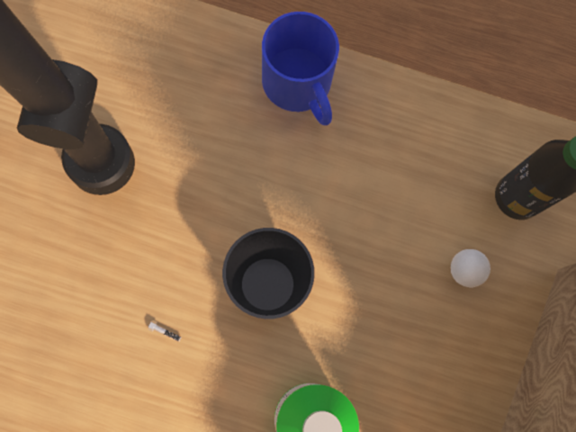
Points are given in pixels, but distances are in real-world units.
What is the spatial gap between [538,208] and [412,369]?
0.21m

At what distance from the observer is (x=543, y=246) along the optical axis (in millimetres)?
690

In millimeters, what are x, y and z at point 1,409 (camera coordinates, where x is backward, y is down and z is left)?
(-628, 188, 280)

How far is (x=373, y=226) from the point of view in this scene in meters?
0.69

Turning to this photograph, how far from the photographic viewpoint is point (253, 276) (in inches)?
26.20

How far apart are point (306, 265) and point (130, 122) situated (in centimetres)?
26.0

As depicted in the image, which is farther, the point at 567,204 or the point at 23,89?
the point at 567,204

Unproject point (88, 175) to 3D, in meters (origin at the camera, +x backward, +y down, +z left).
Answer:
(-0.652, -0.041, 0.202)

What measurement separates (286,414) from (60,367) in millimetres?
248

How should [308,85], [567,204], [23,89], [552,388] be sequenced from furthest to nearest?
[567,204]
[308,85]
[552,388]
[23,89]

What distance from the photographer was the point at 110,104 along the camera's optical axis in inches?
27.89

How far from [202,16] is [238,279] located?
31.1 centimetres

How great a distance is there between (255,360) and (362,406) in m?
0.12

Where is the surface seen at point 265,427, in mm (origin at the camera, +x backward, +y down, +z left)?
(-634, 208, 22)

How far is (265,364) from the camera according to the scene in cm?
64.9

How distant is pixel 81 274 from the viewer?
663 millimetres

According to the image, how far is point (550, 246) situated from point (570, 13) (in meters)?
1.07

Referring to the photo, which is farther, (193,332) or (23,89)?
(193,332)

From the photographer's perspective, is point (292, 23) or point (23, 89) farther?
point (292, 23)

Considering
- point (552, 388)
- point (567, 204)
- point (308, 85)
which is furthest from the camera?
point (567, 204)

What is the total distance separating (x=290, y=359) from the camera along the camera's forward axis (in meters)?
0.65

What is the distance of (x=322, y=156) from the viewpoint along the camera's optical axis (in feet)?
2.31

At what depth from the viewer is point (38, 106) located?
493mm
